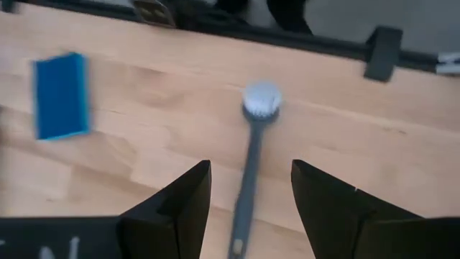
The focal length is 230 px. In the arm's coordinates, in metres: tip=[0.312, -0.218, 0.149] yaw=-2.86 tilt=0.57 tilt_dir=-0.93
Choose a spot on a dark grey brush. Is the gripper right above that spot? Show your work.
Dark grey brush: at (250, 162)
Spot straight below the gripper: (272, 173)
Gap right in the image ≈ -0.021 m
Gap up in the image ≈ 0.011 m
Image right, in the arm's axes = (cos(yaw), sin(yaw)) = (cos(-2.86), sin(-2.86)) = (-0.961, -0.278)
Image up, in the arm's axes = (-sin(yaw), cos(yaw)) = (0.278, -0.961)
Move = gap right * image right + gap up * image up = -0.021 * (-0.961, -0.278) + 0.011 * (0.278, -0.961) = (0.023, -0.005) m
Goal = tip + move = (0.312, -0.218) + (0.023, -0.005) = (0.335, -0.223) m
Length of the move = sqrt(0.023^2 + (-0.005)^2) = 0.024 m
Lined up (within 0.02 m)? 0.024 >= 0.02, so no
